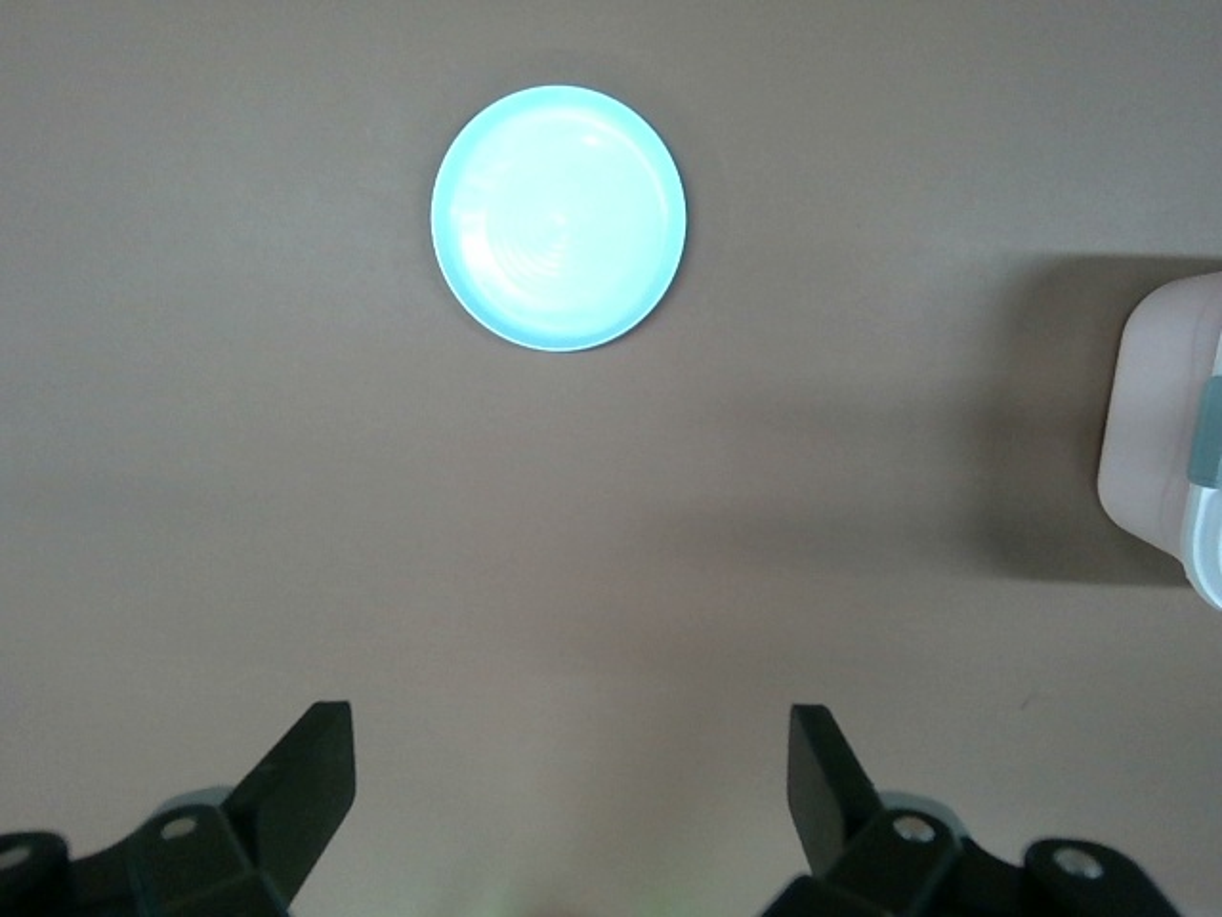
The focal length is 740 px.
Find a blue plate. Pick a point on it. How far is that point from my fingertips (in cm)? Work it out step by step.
Where the fingertips would meet: at (570, 746), depth ≈ 16.4 cm
Blue plate: at (558, 191), depth ≈ 54.6 cm
Forward = object depth - fingertip depth = 54.6 - 16.4 = 38.2 cm
Right of the fingertips ≈ -3.3 cm
Down from the fingertips ≈ -26.5 cm
Distance = √(forward² + right² + down²) = √(38.2² + (-3.3)² + (-26.5)²) = 46.6 cm
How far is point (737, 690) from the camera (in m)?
0.628
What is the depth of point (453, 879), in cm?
66.9
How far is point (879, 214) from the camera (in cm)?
54.9
